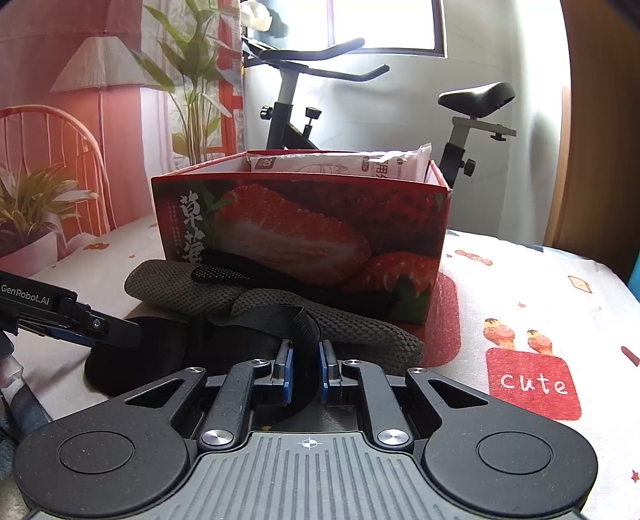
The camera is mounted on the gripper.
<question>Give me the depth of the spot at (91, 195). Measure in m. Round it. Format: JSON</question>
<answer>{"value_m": 0.46}</answer>
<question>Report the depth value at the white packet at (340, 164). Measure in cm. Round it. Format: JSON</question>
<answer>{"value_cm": 39}</answer>
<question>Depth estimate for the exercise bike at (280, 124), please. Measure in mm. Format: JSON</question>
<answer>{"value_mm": 923}</answer>
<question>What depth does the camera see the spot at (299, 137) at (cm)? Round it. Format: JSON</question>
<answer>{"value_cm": 92}</answer>
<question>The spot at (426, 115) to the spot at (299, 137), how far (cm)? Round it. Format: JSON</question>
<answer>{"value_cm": 50}</answer>
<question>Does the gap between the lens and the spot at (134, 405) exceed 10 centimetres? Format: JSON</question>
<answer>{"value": false}</answer>
